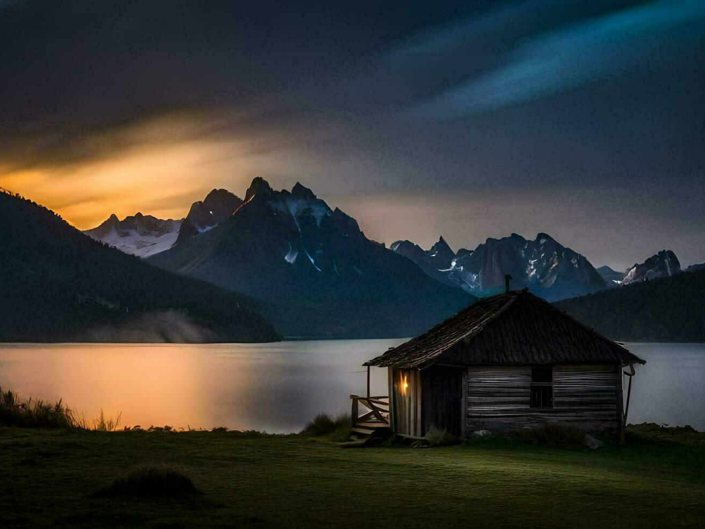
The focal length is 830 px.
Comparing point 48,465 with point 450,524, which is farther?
point 48,465

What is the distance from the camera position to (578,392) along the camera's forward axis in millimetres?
30467

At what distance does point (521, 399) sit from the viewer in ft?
98.2

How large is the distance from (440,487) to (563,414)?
40.2 feet

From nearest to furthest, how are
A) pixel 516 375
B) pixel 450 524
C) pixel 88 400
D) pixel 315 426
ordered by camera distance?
pixel 450 524 → pixel 516 375 → pixel 315 426 → pixel 88 400

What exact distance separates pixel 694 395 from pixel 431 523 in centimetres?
6325

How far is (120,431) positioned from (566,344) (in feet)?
59.0

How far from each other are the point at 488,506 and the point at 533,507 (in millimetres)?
873

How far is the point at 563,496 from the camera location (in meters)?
18.1

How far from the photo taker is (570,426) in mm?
29386

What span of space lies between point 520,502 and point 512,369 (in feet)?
42.3

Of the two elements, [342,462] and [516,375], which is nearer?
[342,462]

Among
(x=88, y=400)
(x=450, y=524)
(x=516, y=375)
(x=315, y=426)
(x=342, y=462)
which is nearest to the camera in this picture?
(x=450, y=524)

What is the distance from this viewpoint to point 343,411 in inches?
2222

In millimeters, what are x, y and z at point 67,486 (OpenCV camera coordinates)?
(-6191, 4818, 18075)

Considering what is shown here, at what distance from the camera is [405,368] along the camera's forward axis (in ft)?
102

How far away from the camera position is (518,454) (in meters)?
26.6

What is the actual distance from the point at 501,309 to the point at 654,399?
142 ft

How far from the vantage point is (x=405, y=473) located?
2174 centimetres

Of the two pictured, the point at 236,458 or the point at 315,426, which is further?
the point at 315,426

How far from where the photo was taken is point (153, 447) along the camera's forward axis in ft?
88.3

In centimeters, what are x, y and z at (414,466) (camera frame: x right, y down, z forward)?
(173, 562, 2323)

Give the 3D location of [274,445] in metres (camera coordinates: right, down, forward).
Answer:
(-2.73, 6.33, 29.16)
